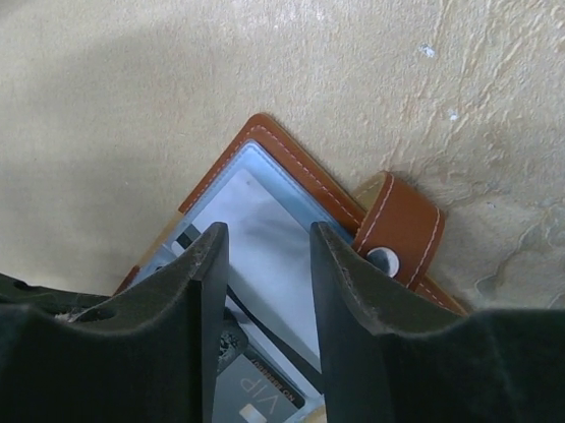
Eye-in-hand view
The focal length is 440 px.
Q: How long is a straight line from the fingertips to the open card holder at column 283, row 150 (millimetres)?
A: 27 millimetres
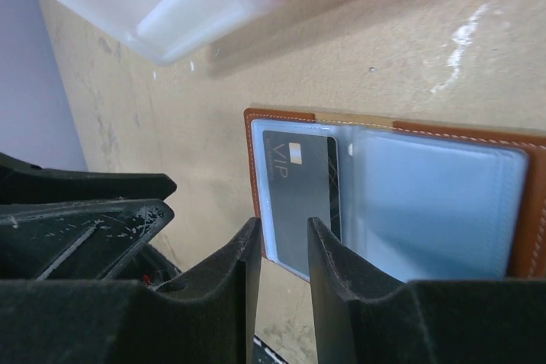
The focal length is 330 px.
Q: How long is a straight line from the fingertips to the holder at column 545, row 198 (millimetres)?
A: 95 millimetres
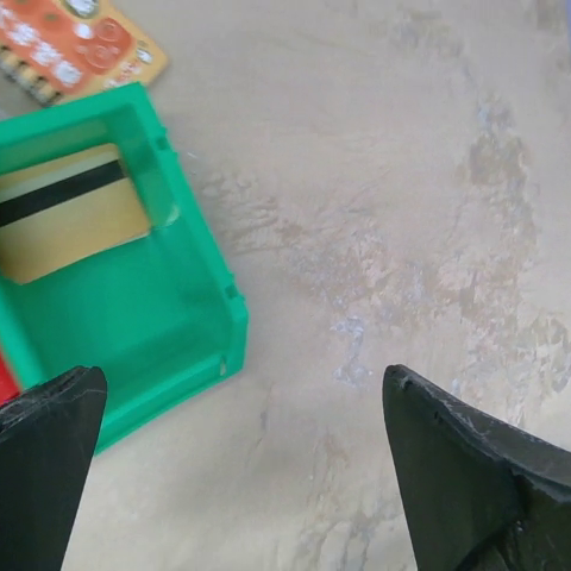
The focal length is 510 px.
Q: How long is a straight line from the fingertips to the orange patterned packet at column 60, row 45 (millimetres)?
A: 271 millimetres
